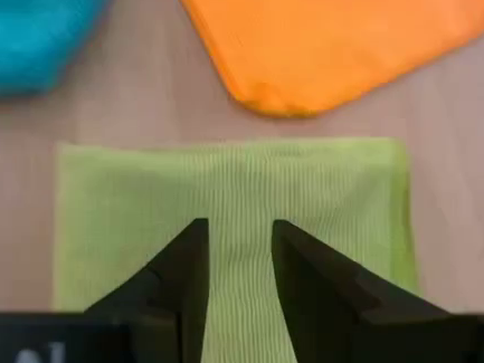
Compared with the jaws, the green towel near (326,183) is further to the right in the image.
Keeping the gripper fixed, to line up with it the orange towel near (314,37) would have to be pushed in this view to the left.
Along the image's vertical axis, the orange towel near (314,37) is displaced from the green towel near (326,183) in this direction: up.
